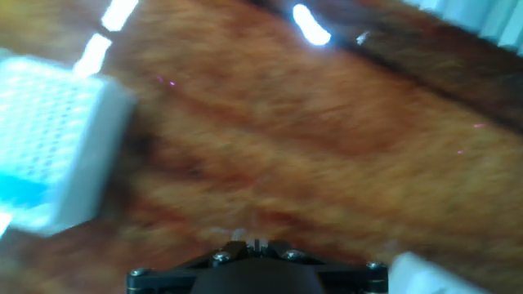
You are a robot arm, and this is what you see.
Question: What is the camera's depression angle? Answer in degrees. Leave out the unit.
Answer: 87

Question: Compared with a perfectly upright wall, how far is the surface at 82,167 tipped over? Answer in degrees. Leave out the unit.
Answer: 2

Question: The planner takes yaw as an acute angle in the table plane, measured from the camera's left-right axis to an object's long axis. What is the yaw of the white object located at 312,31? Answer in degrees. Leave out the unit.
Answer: 50

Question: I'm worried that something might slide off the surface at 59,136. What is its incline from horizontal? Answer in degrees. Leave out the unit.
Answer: 2

